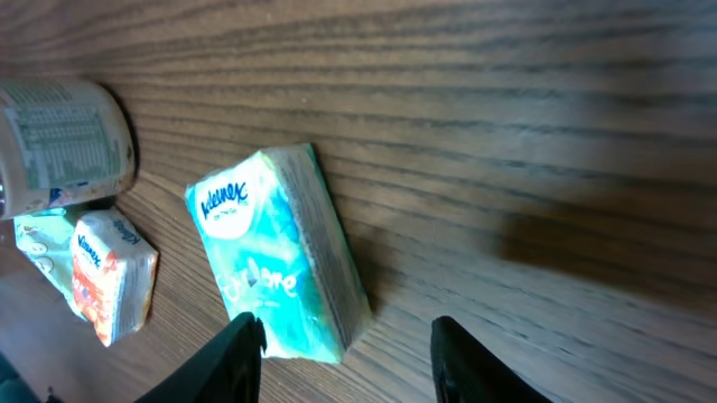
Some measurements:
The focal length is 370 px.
1. Is the pixel column number of the jar higher than that of the image's centre column?
no
2. If the camera focused exactly on the teal packet at (260, 206), would the jar be blurred because it lies behind the focus or in front of the focus?
behind the focus
3. If the frame stays fixed, which way must the picture move to put the jar in the centre, right or left?
right
4. If the teal packet at (260, 206) and the jar swapped places, would the teal packet at (260, 206) look smaller to the camera afterward?
yes
